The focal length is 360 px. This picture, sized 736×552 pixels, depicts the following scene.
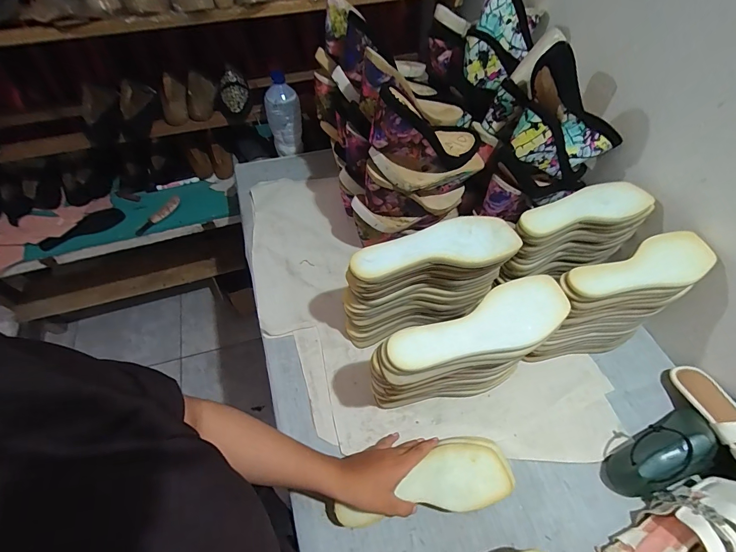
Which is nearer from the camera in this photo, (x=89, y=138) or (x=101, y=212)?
(x=89, y=138)

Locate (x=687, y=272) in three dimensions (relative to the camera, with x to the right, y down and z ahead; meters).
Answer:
(0.448, -0.005, 0.511)

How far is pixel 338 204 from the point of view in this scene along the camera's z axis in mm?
830

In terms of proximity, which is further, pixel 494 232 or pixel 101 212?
pixel 101 212

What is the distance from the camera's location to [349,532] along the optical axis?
491 millimetres

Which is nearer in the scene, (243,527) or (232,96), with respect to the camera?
(243,527)

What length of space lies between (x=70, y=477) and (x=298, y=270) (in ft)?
1.815

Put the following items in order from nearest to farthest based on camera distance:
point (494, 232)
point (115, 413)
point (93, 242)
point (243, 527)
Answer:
1. point (115, 413)
2. point (243, 527)
3. point (494, 232)
4. point (93, 242)

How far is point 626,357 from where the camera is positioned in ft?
2.135

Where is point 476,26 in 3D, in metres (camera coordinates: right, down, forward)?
(0.193, -0.445, 0.651)

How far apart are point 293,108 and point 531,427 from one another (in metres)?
0.839

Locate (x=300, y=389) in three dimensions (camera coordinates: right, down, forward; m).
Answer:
(-0.110, 0.185, 0.594)

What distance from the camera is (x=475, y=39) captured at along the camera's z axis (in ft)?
2.150

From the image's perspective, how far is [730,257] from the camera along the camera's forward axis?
0.525 meters

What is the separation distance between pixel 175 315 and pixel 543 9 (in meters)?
1.510

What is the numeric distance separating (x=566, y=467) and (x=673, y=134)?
534 millimetres

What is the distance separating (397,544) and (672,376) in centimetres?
52.0

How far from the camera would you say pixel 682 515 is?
0.457 metres

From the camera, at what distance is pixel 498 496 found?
488 mm

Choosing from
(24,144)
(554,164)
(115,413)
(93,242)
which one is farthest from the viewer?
(93,242)

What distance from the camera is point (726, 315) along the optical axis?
1.813 ft

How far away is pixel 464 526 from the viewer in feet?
1.632

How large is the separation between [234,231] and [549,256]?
1036 millimetres
